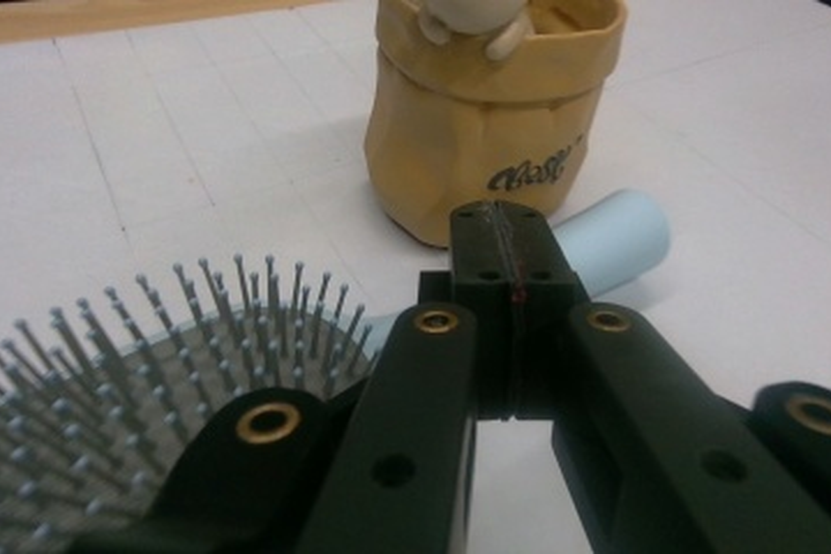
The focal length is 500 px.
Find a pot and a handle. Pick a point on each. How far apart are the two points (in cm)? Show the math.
Pot: pixel (497, 128), depth ≈ 14.8 cm
Handle: pixel (617, 236), depth ≈ 16.3 cm
Difference across the image ≈ 5.0 cm
Depth difference = 16.3 − 14.8 = 1.5 cm
Straight-line distance = √(difference across the image² + depth difference²) = √(5.0² + 1.5²) = 5.2 cm
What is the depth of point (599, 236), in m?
0.162
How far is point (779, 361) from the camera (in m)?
0.171
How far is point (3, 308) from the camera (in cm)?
15.0
